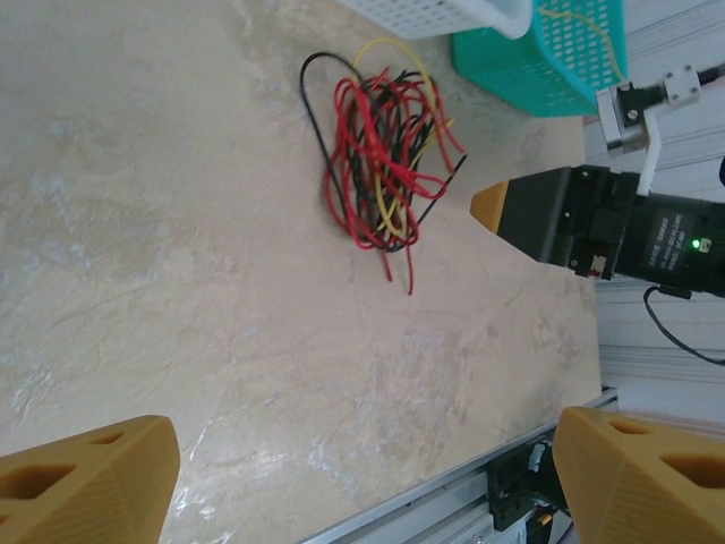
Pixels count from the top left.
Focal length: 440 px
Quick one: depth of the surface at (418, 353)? 0.393 m.
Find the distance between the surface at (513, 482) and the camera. 0.470 m.
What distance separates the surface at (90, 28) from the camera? 0.230 m.
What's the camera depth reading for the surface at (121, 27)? 0.241 m.
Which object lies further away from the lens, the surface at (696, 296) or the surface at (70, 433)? The surface at (696, 296).
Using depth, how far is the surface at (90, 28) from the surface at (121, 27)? 0.017 m.
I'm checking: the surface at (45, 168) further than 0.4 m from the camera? No.
